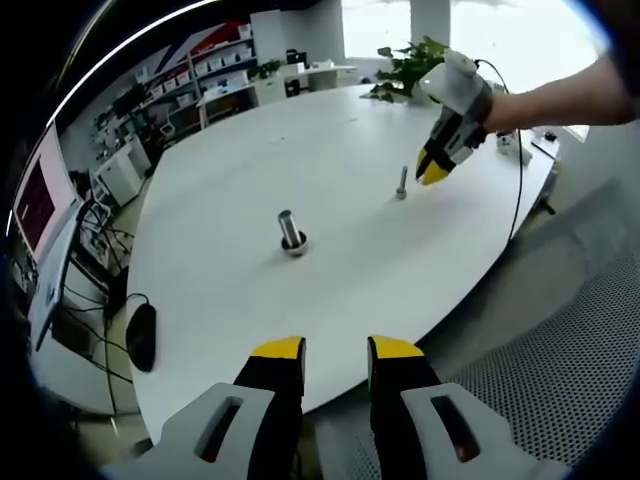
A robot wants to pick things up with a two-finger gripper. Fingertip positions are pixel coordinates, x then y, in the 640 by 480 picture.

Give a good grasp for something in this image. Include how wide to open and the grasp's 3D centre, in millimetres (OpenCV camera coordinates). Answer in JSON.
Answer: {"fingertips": [[276, 237], [304, 227]], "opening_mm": 39, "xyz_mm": [-54, -14, 270]}

